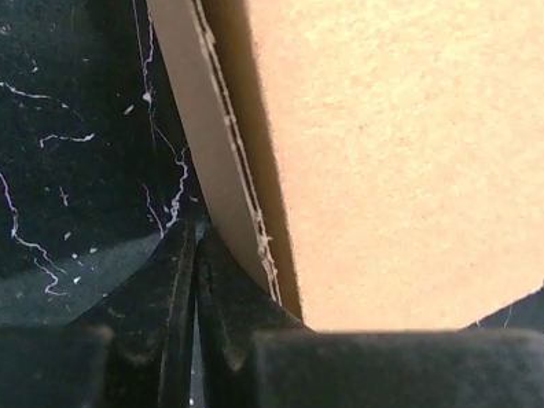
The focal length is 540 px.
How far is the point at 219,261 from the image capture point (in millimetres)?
110

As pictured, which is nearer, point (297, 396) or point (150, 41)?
point (297, 396)

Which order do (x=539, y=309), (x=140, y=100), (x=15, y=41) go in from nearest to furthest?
(x=15, y=41), (x=140, y=100), (x=539, y=309)

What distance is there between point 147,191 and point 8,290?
48 mm

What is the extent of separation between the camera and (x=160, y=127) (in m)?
0.136

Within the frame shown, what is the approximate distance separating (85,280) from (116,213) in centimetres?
2.5

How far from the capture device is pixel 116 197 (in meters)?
0.142

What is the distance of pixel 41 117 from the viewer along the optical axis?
0.120 m

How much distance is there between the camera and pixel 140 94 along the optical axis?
0.421ft

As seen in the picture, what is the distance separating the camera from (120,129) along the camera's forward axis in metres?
0.132

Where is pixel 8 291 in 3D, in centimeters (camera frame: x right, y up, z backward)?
(-7.3, -2.5, -14.4)

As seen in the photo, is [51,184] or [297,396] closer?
[297,396]

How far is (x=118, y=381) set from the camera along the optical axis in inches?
1.63

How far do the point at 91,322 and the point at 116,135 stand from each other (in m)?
0.065

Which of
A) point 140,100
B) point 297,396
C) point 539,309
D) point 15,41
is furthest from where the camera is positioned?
point 539,309

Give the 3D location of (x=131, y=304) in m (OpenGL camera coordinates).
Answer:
(-0.023, -0.016, -0.086)

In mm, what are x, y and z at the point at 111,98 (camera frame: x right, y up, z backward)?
(-39, 26, -125)

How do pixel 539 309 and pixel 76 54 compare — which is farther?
pixel 539 309

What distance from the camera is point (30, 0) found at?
0.344 feet

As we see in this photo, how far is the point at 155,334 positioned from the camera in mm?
73

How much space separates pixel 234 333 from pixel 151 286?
0.025 meters

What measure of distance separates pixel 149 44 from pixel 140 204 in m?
0.046
